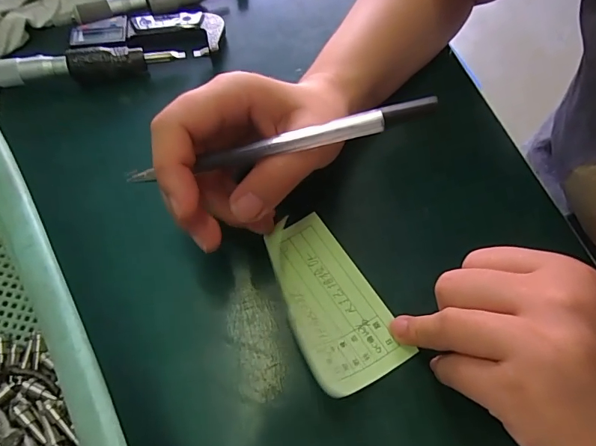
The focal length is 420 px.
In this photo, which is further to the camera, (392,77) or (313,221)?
(392,77)

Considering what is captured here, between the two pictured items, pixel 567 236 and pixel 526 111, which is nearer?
pixel 567 236

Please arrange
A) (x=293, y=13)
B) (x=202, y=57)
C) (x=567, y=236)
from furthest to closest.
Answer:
(x=293, y=13) → (x=202, y=57) → (x=567, y=236)

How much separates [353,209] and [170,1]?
225mm

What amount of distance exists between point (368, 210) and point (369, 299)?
71mm

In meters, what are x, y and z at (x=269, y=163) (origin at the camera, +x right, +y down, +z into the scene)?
(-0.013, -0.027, 0.193)

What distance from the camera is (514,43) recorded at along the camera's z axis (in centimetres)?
57.8

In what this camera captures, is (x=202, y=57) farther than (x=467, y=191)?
Yes

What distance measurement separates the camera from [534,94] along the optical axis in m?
0.62

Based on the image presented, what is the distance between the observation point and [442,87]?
31.0cm

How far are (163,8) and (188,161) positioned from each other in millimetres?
216

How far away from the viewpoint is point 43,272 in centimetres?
14.7

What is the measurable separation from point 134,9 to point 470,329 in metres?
0.33

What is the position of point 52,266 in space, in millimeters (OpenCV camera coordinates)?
(-86, 15, 149)

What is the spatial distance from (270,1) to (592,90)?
0.26 meters

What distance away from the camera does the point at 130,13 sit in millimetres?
329

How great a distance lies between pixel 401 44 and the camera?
26.7cm

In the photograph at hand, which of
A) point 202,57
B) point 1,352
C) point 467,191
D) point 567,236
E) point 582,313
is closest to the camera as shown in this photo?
point 582,313

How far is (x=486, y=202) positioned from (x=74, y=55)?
11.57 inches

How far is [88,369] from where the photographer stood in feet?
0.43

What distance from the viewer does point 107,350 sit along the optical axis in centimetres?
21.1

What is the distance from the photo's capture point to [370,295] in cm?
22.7

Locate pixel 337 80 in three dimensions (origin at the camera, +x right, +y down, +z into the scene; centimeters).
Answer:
(2.2, -8.1, 24.1)
